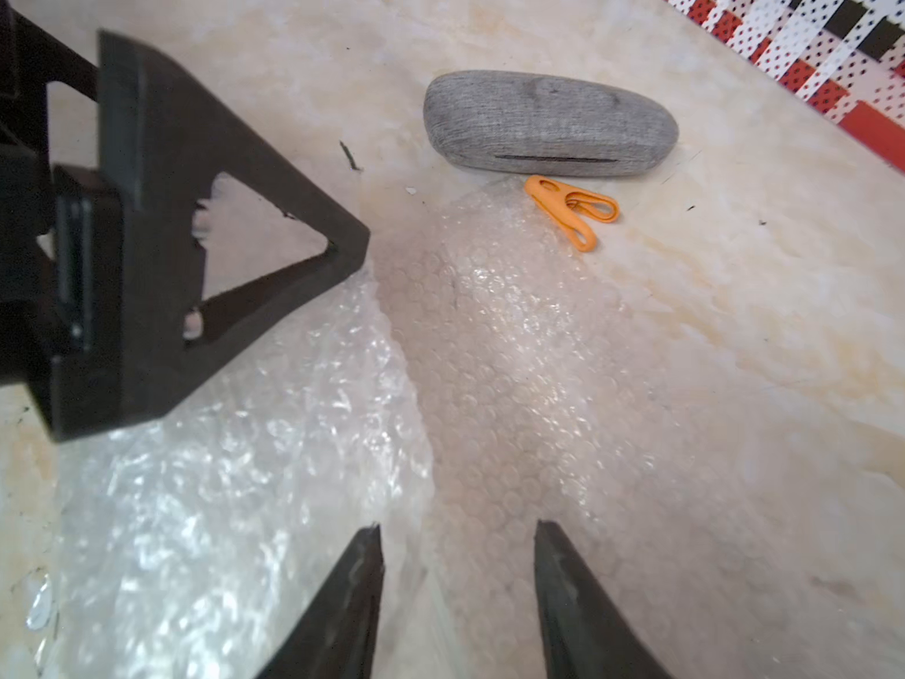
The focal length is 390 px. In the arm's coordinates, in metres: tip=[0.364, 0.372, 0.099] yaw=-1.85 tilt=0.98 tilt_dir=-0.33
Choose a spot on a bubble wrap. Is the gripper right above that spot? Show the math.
Bubble wrap: pixel (536, 367)
Going straight down, the gripper lands at: (438, 565)
Offset right in the picture ≈ 0.050 m
Offset up in the picture ≈ 0.087 m
Picture right, in the arm's axes = (cos(yaw), sin(yaw)) = (cos(-1.85), sin(-1.85)) = (-0.276, -0.961)
Picture up, in the arm's axes = (-sin(yaw), cos(yaw)) = (0.961, -0.276)
Move = offset right × picture right + offset up × picture up = 0.050 × (-0.276, -0.961) + 0.087 × (0.961, -0.276) = (0.070, -0.072) m
Target = tip + move = (0.364, 0.372) + (0.070, -0.072) = (0.434, 0.300) m
Distance to move = √(0.070² + (-0.072)²) = 0.100 m
Lined up (within 0.02 m)? 0.100 ≥ 0.02, so no
